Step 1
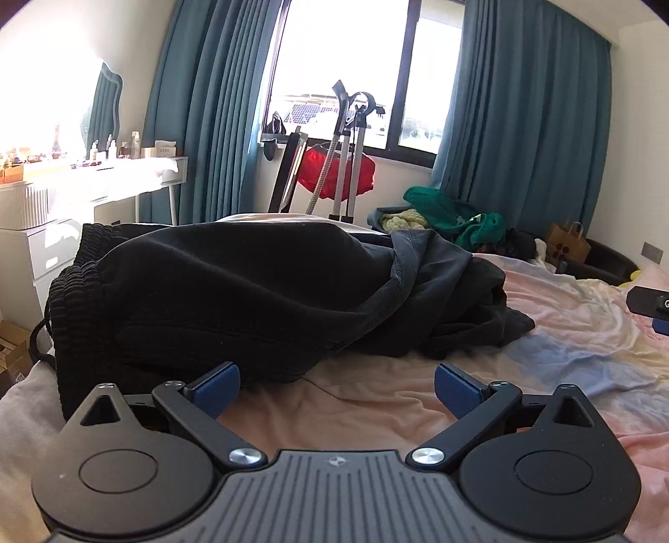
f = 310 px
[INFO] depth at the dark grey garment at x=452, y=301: 0.37 m
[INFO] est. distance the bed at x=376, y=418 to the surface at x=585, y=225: 2.30 m
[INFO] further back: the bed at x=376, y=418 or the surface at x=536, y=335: the surface at x=536, y=335
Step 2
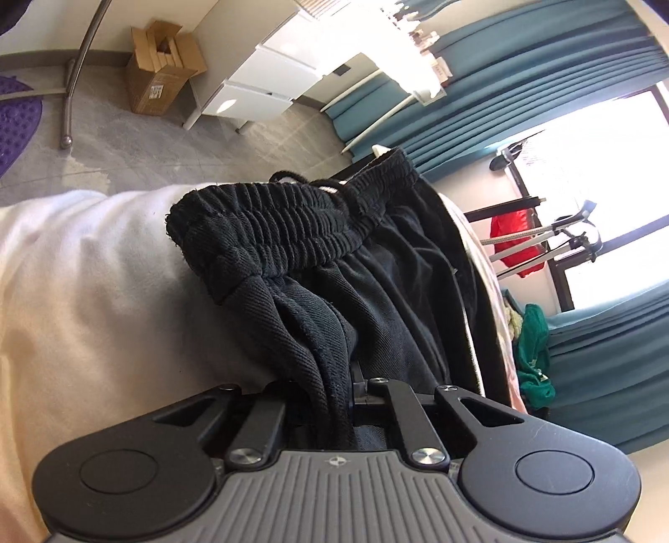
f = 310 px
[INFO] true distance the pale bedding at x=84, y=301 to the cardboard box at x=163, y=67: 1.04 m
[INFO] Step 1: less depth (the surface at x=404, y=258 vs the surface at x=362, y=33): the surface at x=404, y=258
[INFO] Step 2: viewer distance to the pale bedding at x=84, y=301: 0.12 m
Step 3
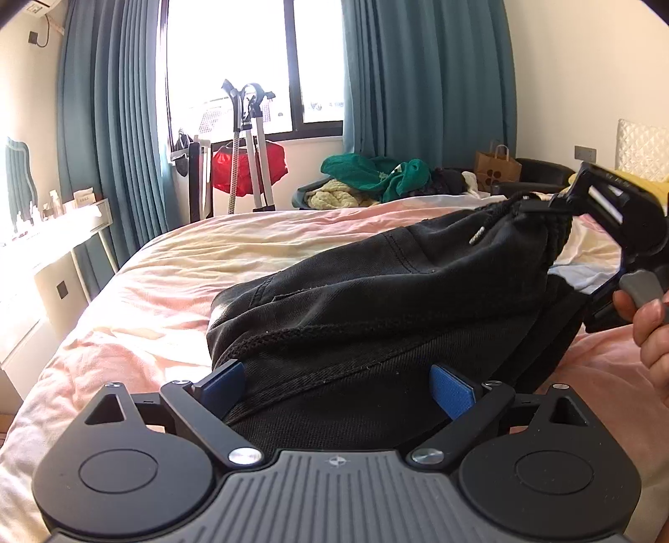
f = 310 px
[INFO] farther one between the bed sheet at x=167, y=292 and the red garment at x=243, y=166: the red garment
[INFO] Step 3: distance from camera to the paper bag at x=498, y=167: 1.63 m
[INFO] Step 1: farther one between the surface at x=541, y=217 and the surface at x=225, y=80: the surface at x=541, y=217
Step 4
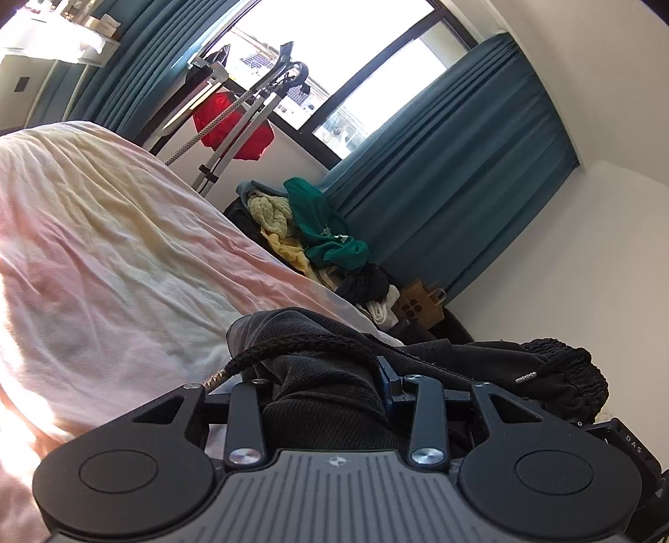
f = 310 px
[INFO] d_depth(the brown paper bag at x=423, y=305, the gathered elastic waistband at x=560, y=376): 1.68 m
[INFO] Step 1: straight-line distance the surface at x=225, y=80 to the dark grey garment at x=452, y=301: 1.84 m
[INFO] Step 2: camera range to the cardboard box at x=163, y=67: 0.70 m
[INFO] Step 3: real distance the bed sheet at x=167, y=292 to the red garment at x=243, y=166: 1.04 m
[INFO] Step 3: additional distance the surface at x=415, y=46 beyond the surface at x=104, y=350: 1.19 m
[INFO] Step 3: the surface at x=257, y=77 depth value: 1.59 m
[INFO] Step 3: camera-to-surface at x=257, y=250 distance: 0.57 m
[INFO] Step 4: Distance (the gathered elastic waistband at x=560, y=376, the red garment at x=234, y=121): 1.33 m
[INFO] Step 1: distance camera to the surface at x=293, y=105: 1.75 m
